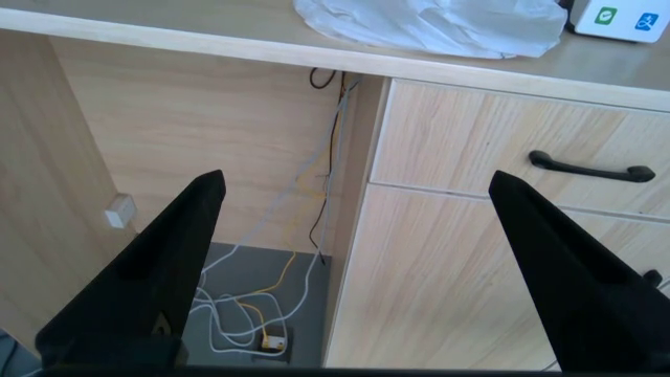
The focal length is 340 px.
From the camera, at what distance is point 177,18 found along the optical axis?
0.325 meters

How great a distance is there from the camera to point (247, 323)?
109.6 centimetres

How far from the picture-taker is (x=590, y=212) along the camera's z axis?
41.9cm

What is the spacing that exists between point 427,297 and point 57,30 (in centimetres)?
56.9

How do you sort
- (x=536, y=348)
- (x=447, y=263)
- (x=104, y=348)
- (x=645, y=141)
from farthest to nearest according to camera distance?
(x=536, y=348), (x=447, y=263), (x=645, y=141), (x=104, y=348)

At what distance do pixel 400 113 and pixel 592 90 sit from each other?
170 mm

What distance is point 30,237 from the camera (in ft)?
2.817

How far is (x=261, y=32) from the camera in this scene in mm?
315

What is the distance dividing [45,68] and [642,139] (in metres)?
1.120

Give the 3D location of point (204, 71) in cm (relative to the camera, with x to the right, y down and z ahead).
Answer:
(-31.4, -29.6, 85.4)

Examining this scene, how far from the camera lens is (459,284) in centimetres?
53.9

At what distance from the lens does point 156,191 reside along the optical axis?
1.133m

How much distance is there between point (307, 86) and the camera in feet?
2.829

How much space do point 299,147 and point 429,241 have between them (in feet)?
1.920

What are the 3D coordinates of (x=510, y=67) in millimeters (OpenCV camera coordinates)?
(158, -112, 311)

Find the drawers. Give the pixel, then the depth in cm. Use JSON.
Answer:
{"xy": [503, 147], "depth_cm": 36.3}

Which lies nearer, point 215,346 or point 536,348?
point 536,348

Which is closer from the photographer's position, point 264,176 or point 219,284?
point 264,176
